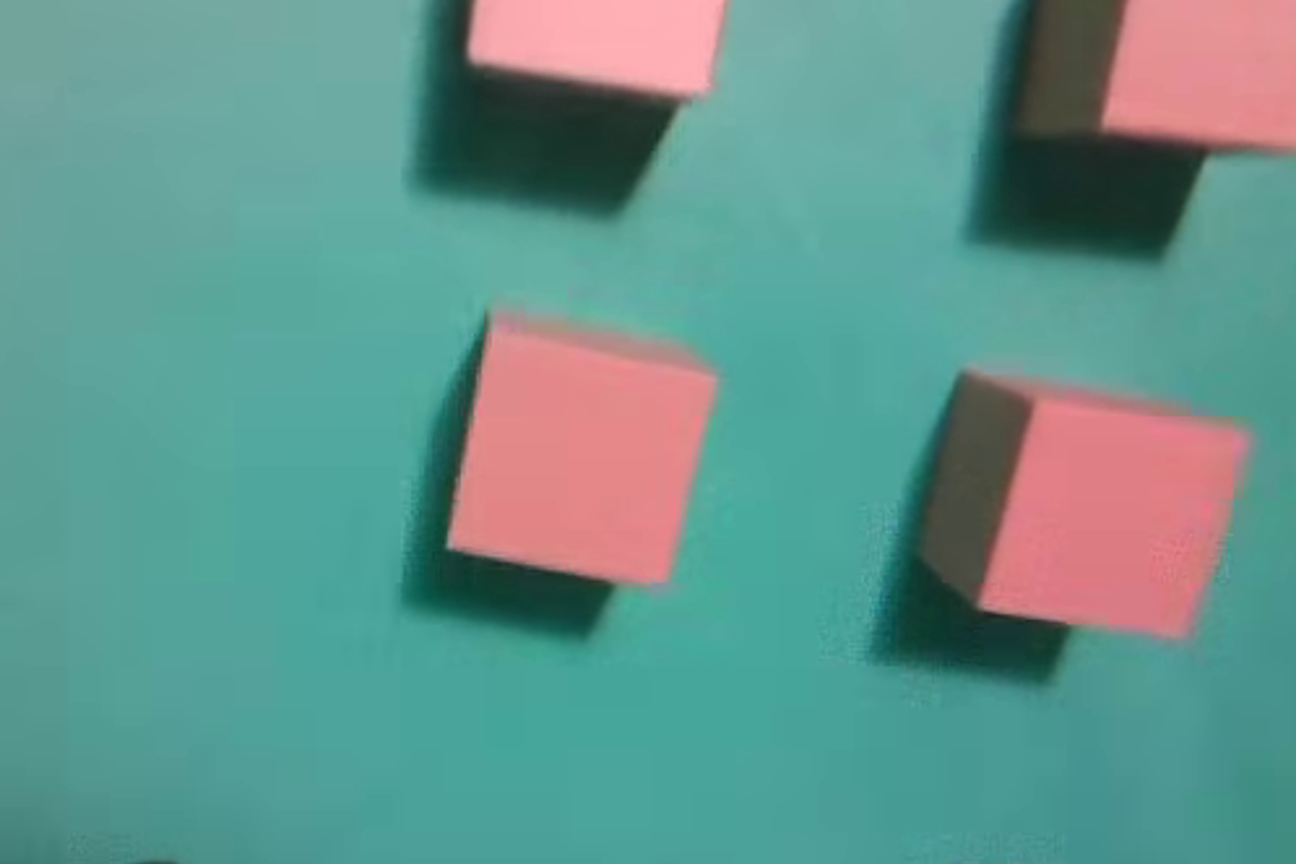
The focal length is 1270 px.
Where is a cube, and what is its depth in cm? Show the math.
Location: (1078, 508)
Endpoints: (1061, 619), (1103, 397)
Size in pixels = sqrt((1103 - 1061)^2 + (619 - 397)^2) = 226 px
Real size: about 3.2 cm
Distance = focal length * real size / size in pixels = 1270 * 3.2 / 226 = 18.0 cm
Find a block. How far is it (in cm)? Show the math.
Location: (586, 428)
Endpoints: (470, 430), (692, 474)
Size in pixels = sqrt((692 - 470)^2 + (474 - 430)^2) = 226 px
Real size: about 3.1 cm
Distance = focal length * real size / size in pixels = 1270 * 3.1 / 226 = 17.4 cm
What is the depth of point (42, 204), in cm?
19.2
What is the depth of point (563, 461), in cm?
17.4
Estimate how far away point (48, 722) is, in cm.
21.5
